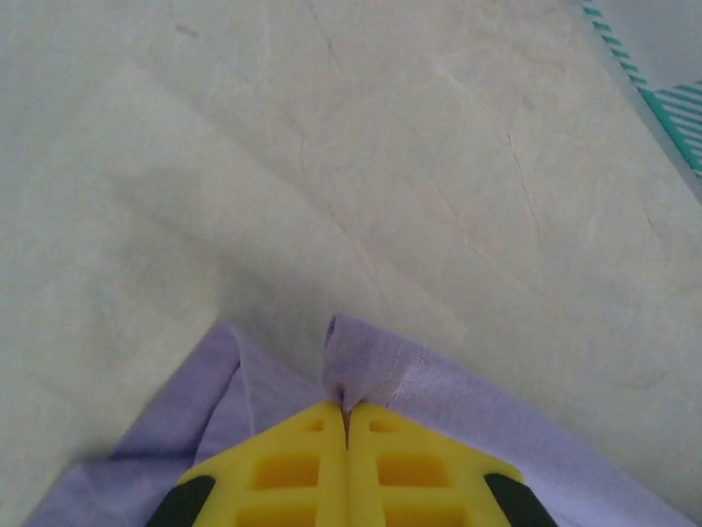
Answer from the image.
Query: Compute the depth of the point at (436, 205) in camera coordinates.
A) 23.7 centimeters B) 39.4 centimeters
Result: A)
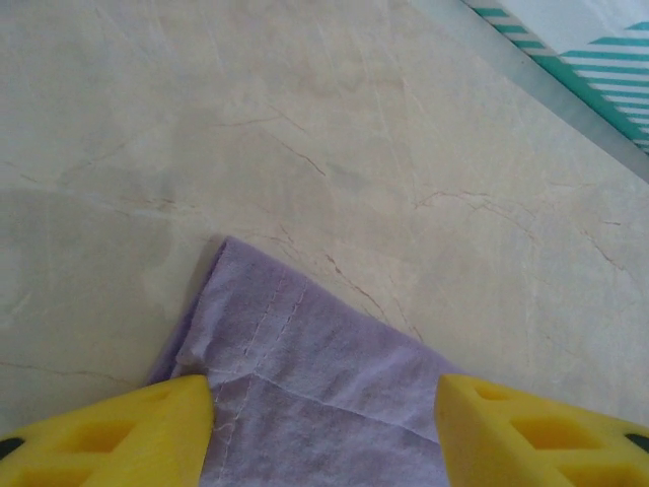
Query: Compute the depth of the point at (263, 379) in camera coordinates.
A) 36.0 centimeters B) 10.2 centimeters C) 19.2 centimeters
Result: B)
